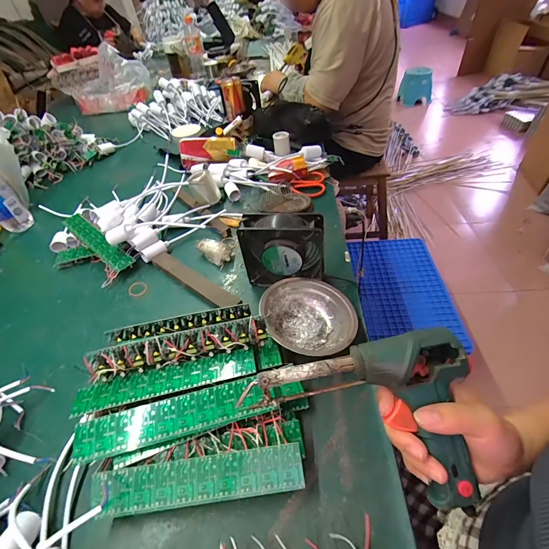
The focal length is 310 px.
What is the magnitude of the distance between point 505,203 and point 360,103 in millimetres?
1323

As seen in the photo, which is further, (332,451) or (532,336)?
(532,336)

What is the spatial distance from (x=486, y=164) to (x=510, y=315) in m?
1.286

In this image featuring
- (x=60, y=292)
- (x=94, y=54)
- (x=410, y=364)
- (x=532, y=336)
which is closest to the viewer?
(x=410, y=364)

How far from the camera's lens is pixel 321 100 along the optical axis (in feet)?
3.127

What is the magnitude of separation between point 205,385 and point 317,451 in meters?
0.141

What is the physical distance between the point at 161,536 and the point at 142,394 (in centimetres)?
13.4

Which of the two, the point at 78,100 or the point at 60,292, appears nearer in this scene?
the point at 60,292

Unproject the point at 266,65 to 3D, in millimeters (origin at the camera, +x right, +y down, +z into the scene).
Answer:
(-37, -977, 1441)

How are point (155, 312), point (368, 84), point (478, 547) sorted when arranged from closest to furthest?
1. point (478, 547)
2. point (155, 312)
3. point (368, 84)

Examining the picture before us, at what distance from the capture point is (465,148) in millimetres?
2288

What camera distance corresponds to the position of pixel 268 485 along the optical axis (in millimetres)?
294

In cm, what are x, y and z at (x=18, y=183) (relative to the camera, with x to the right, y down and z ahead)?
(-60.9, -21.7, 73.2)

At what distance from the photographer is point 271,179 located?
2.287 feet

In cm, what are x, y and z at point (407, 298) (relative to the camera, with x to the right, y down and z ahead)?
(45.8, 8.2, 105.8)

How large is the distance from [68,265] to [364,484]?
610 mm

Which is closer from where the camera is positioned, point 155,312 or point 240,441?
point 240,441

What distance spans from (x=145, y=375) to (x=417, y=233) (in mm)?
1681

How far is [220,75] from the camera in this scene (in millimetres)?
1465

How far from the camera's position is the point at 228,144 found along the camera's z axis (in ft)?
2.553

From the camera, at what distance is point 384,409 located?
26.6 cm

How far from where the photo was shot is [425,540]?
361 mm

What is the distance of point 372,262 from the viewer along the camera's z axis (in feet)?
3.859
